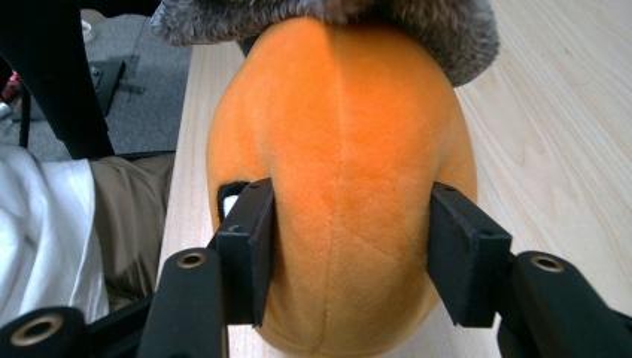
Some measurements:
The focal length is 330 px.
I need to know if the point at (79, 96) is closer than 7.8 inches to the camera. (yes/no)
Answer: No
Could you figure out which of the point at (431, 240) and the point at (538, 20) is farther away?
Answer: The point at (538, 20)
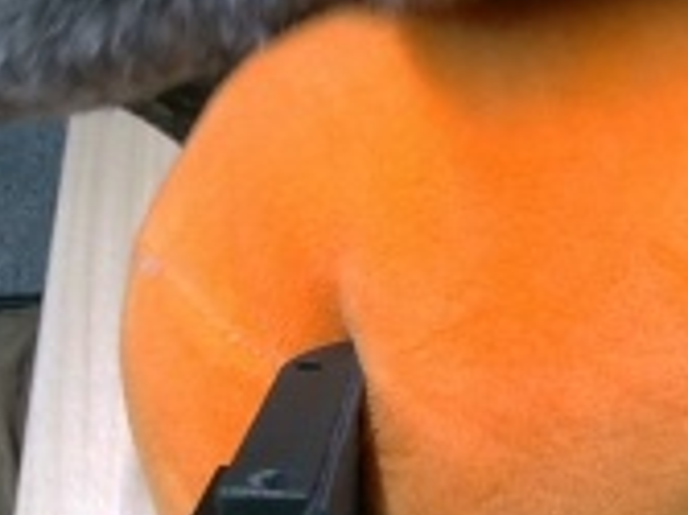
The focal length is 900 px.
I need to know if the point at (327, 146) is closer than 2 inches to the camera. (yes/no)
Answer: No
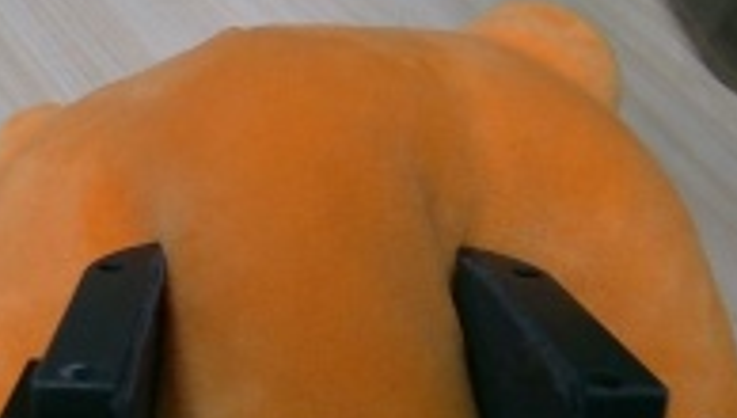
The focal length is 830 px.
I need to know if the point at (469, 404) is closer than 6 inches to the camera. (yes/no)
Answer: Yes
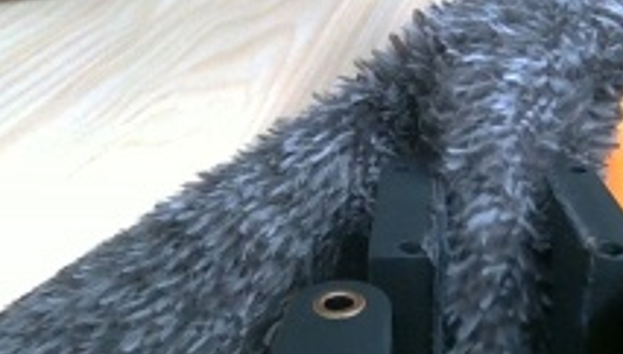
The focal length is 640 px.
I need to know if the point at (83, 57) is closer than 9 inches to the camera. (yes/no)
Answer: No
